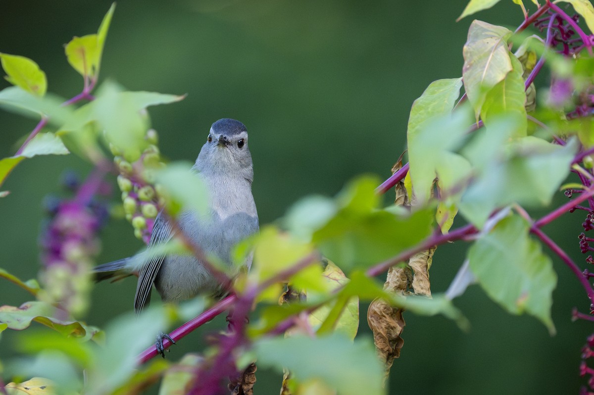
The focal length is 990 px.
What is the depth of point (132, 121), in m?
0.456
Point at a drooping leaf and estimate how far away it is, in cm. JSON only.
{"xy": [518, 177], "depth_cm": 44.3}
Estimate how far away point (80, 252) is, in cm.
48.9
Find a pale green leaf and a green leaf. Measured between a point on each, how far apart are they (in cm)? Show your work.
Pale green leaf: at (514, 270), depth ≈ 48.0 cm
Green leaf: at (403, 301), depth ≈ 45.6 cm
Offset across the image ≈ 5.8 cm
Depth offset = 48.0 − 45.6 = 2.4 cm
Straight-line distance = √(offset across the image² + depth offset²) = √(5.8² + 2.4²) = 6.3 cm
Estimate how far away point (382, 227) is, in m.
0.448
